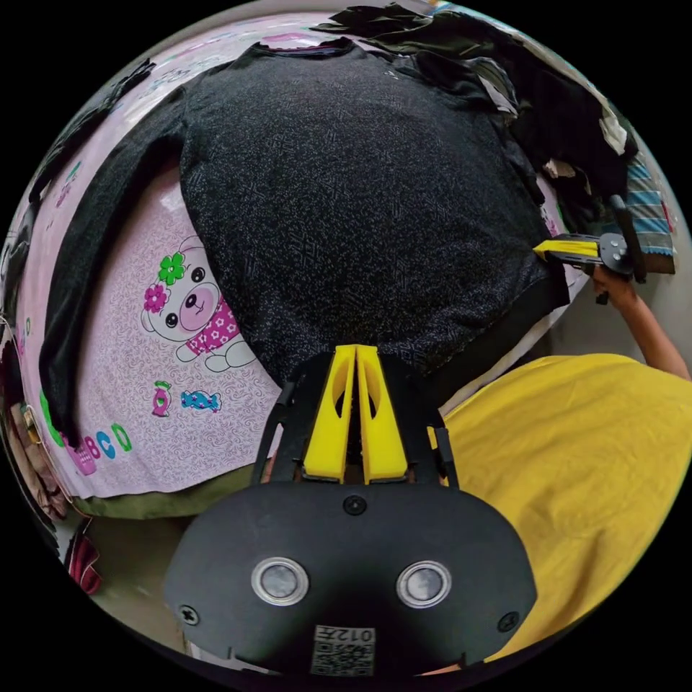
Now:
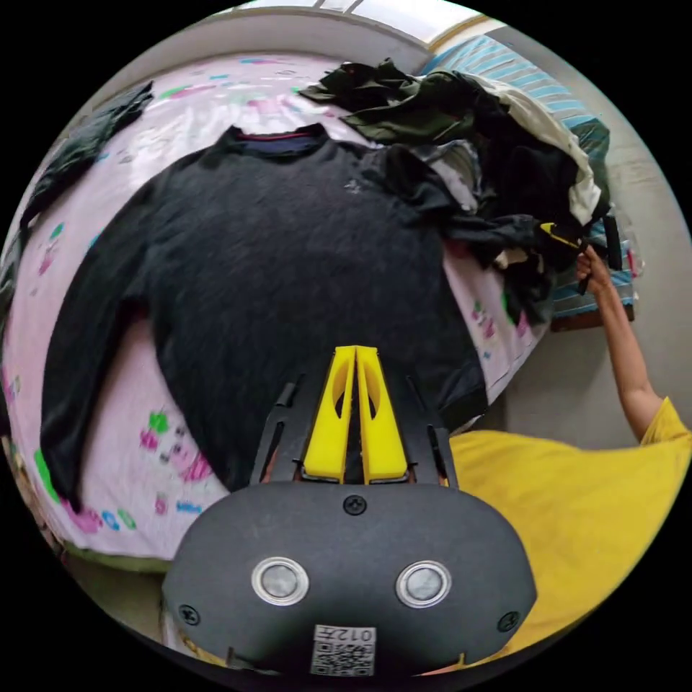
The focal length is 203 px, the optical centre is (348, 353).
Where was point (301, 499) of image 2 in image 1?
on the gripper
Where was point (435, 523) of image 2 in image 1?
on the gripper
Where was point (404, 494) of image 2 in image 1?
on the gripper
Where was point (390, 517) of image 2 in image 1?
on the gripper
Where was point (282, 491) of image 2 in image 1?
on the gripper
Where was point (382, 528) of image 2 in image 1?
on the gripper
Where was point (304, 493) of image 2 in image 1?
on the gripper
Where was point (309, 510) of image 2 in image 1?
on the gripper
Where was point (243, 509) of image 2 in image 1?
on the gripper
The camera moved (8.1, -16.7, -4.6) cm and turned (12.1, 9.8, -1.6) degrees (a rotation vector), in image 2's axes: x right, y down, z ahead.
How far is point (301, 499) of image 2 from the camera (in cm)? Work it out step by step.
In image 1: it moves with the camera, so can't triangulate
Estimated depth ≈ 4.8 cm
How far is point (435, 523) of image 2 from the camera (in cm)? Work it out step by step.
In image 1: it moves with the camera, so can't triangulate
Estimated depth ≈ 4.1 cm
